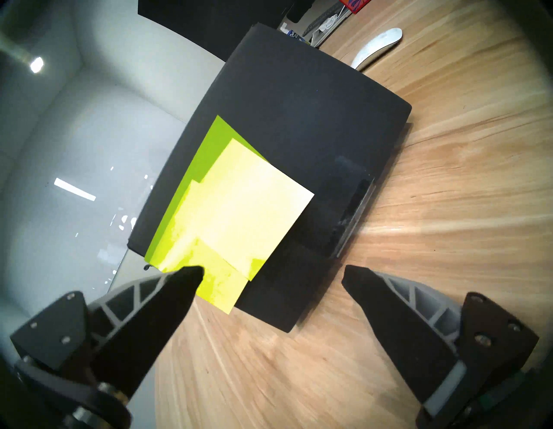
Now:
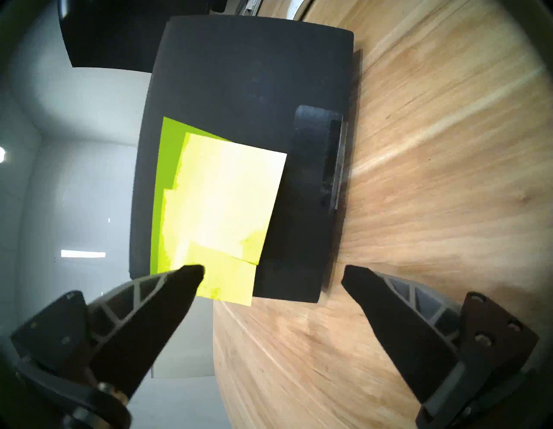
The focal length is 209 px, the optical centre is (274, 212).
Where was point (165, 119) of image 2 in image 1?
[218, 117]
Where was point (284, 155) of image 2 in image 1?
[311, 195]
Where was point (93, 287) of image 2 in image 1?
[69, 224]
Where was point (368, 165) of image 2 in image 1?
[379, 230]
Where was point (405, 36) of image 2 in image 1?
[457, 130]
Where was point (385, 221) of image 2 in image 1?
hidden
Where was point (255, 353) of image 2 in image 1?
[206, 353]
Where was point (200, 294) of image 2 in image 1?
hidden
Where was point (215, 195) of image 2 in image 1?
[236, 204]
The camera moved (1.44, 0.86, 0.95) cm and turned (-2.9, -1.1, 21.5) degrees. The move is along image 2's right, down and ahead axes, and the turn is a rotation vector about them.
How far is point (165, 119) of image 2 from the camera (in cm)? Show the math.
Match in image 1: (218, 117)
Lens distortion: too large to triangulate
Depth ≈ 14.7 cm
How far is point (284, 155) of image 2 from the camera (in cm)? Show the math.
Match in image 1: (311, 195)
Lens distortion: small
With the camera's turn undone = (311, 195) rotated by (2.9, 1.1, -21.5) degrees = (304, 171)
Parallax in x = 304 − 284 = 20 px
Pixels from centre = 304 − 274 = 30 px
Depth = (focal length × move right − pixels from centre × move ahead) / parallax = (209 × 1.44 − 30 × 0.95) / 20 = (300.96 − 28.5) / 20 = 272.46 / 20 = 13.6 cm
